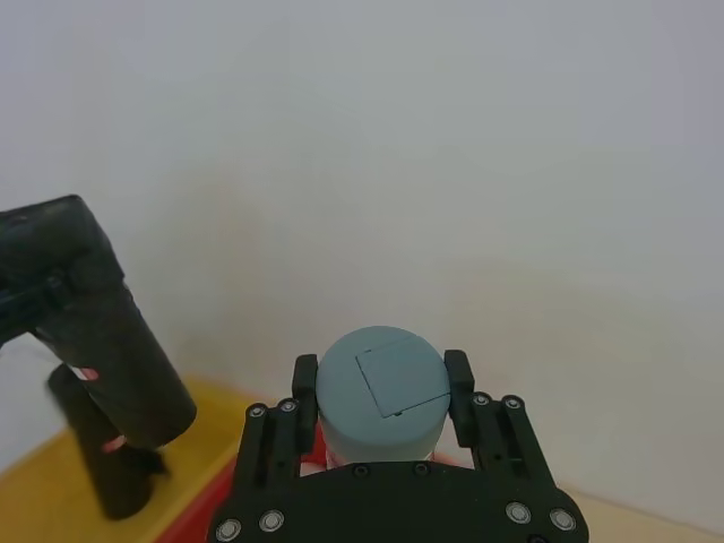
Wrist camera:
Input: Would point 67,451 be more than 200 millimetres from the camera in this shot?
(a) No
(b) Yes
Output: (b)
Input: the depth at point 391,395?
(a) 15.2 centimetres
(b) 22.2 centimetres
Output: (a)
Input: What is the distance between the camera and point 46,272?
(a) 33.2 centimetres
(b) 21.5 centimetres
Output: (b)
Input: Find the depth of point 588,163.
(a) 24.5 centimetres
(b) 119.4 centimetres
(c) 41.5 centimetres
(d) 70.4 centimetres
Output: (a)
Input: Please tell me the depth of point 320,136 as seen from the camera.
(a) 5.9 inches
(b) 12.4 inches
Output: (b)
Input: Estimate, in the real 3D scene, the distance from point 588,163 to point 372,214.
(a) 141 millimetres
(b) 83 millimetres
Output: (a)
